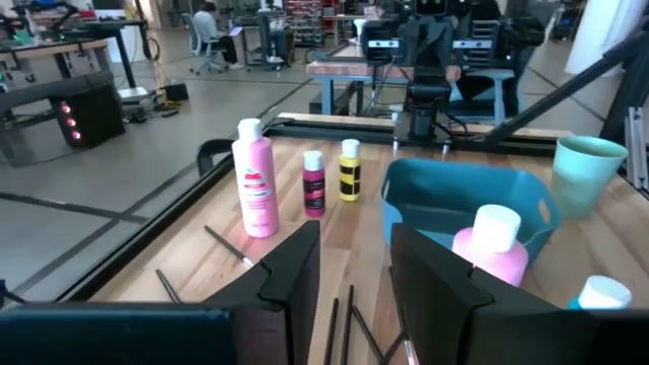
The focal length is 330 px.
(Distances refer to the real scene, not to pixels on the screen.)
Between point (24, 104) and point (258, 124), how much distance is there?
3754 mm

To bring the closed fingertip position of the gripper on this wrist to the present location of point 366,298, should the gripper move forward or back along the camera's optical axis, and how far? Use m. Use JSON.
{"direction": "forward", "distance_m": 0.257}

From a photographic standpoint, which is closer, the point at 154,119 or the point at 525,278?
the point at 525,278

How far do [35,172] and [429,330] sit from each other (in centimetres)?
339.1

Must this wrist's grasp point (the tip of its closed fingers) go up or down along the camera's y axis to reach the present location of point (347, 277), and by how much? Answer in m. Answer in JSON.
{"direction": "down", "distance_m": 0.092}

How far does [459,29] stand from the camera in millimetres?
445

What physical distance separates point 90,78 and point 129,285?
349.9 cm

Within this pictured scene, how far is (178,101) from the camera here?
4276mm

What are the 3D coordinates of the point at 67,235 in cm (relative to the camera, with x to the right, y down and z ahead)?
(-147.9, 28.8, 185.2)

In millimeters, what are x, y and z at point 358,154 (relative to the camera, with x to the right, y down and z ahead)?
(50, -48, 513)

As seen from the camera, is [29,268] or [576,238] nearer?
[576,238]

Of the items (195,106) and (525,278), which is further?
(195,106)

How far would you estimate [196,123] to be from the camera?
3553 mm

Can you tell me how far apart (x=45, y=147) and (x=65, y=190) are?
1057 mm

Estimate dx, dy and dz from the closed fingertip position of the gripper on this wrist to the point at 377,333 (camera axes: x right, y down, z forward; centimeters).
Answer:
(4.1, 12.9, 21.9)

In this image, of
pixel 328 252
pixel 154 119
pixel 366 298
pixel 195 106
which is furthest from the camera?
pixel 195 106

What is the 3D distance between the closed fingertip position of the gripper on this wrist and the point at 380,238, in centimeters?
35.9

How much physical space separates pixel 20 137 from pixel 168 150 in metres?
1.559

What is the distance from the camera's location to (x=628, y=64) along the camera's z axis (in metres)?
0.587

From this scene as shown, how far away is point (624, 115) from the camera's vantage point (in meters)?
0.609

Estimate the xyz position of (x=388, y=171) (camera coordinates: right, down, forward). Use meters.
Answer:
(0.089, -0.019, 0.472)

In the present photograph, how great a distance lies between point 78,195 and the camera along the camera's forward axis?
88.90 inches

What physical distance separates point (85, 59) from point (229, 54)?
2.651m

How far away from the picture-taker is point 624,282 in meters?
0.378

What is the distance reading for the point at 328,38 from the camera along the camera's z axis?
5.488 m

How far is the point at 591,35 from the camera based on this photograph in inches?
148.36

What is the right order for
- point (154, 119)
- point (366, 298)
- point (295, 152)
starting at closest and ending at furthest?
point (366, 298), point (295, 152), point (154, 119)
